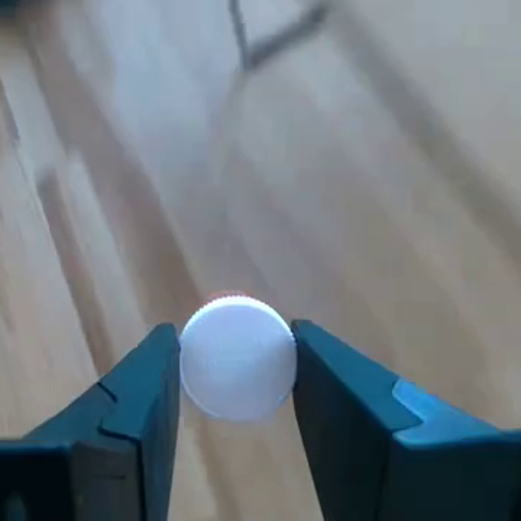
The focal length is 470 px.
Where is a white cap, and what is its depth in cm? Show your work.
Location: (236, 335)
Edges: (238, 295), (238, 420)
Apparent size = 420 − 295 = 125 px
Actual size ≈ 2.6 cm
Depth = focal length × actual size ÷ apparent size = 470 × 2.6 ÷ 125 = 9.8 cm
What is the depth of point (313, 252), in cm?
29.8
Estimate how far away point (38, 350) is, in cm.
33.2
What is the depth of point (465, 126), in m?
0.30
